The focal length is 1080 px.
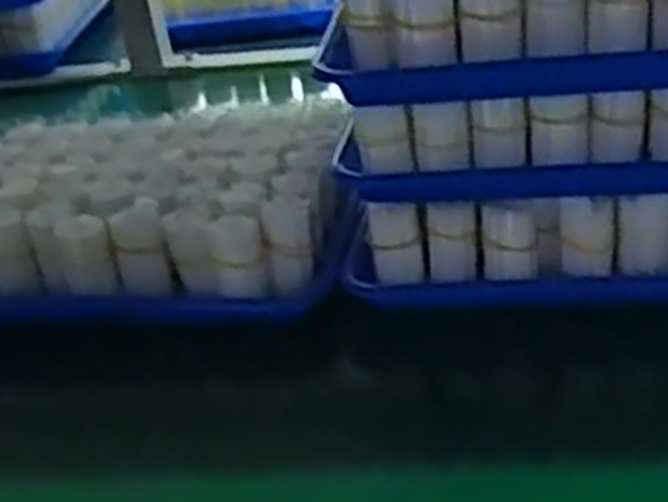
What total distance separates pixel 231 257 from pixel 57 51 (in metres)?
0.694

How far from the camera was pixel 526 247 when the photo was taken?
0.729 m

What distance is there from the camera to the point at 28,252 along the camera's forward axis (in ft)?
2.692

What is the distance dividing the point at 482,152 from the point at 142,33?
0.676 m

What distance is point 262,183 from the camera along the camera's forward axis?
0.804 meters

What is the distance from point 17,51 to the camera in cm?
133.2

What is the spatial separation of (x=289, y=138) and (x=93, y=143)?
17.7cm

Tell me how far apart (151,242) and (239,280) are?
7.4cm

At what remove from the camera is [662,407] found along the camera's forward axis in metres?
0.821

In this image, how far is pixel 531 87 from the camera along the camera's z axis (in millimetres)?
682

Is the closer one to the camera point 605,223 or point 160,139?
point 605,223

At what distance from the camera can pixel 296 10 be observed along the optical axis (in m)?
1.374

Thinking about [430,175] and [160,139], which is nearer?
[430,175]

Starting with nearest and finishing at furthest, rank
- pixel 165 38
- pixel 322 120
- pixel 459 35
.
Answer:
pixel 459 35 → pixel 322 120 → pixel 165 38

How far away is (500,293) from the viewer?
0.742m

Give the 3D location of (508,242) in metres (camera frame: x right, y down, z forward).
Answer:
(0.117, -0.005, 0.721)

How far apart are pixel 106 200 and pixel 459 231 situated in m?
0.273

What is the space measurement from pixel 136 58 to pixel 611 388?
729 millimetres

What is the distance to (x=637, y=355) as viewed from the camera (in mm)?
786

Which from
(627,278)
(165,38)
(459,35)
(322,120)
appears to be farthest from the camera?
(165,38)

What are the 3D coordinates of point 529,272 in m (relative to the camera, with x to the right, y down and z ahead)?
(0.134, 0.014, 0.735)

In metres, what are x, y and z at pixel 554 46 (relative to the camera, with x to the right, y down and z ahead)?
(0.133, -0.123, 0.657)

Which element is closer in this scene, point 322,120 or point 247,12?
point 322,120
